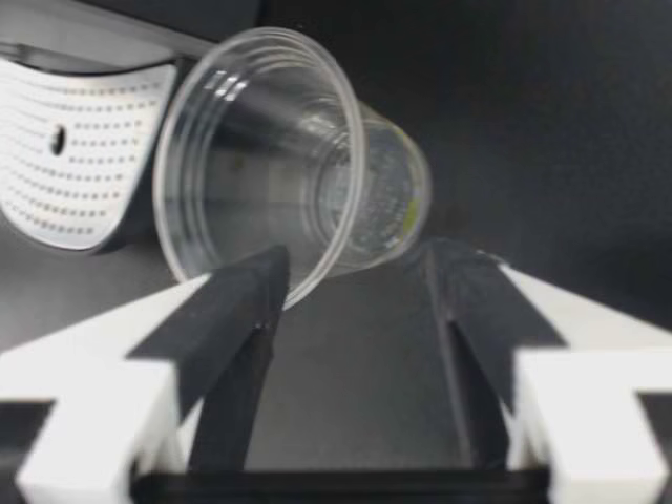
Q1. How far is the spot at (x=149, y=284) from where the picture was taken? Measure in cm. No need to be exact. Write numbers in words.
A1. thirty-six centimetres

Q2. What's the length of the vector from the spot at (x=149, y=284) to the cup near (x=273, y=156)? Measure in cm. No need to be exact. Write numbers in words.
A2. thirteen centimetres

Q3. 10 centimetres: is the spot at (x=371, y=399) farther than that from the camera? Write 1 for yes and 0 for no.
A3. 1

